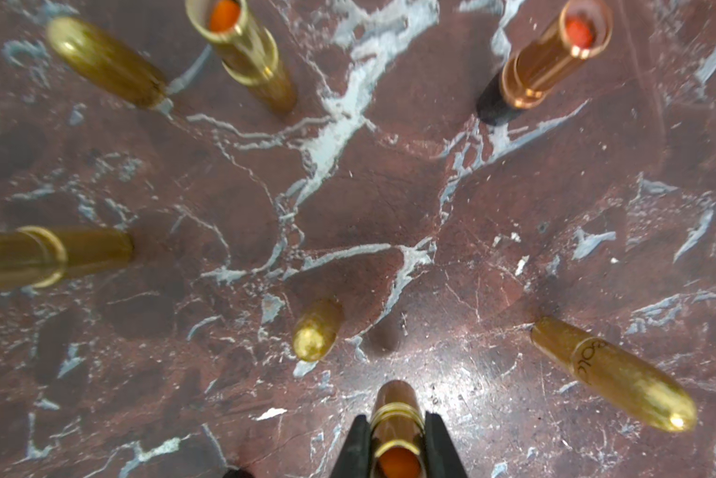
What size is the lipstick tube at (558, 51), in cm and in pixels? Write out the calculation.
Actual span ~ 6.2 cm
Edges: (486, 123), (606, 5)
Apparent span = sqrt((606 - 486)**2 + (123 - 5)**2) = 168 px
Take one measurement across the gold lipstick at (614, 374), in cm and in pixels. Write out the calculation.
Actual span ~ 1.8 cm
Edges: (602, 396), (628, 352)
Apparent span = sqrt((628 - 602)**2 + (396 - 352)**2) = 51 px
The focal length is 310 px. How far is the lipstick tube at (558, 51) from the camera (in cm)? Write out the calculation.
Depth = focal length * actual span / apparent span = 310 * 6.2 / 168 = 11.4 cm
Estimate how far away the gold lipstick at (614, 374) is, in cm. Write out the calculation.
Depth = focal length * actual span / apparent span = 310 * 1.8 / 51 = 10.9 cm
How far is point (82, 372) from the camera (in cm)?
14.6
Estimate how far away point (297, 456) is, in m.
0.16
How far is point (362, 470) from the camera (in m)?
0.07
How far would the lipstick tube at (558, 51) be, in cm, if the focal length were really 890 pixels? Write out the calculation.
Depth = focal length * actual span / apparent span = 890 * 6.2 / 168 = 32.8 cm
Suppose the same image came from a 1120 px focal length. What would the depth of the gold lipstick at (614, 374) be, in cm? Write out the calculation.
Depth = focal length * actual span / apparent span = 1120 * 1.8 / 51 = 39.5 cm
